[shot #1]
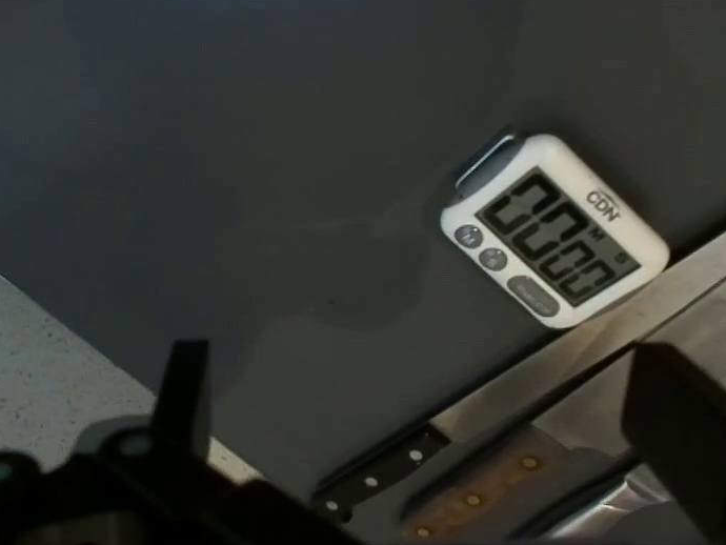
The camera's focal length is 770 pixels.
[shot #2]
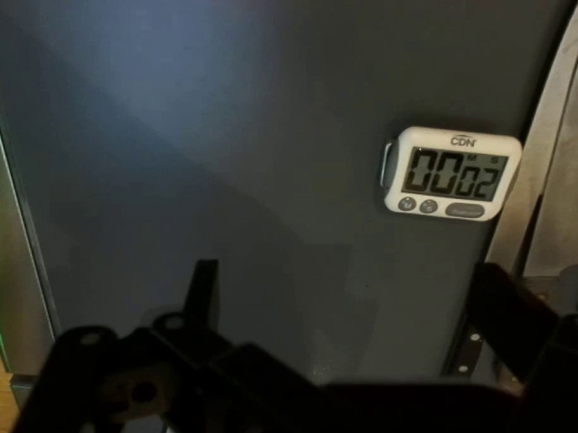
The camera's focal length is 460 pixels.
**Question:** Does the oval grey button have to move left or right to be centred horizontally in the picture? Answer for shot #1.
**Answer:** left

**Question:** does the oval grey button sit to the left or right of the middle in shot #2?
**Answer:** right

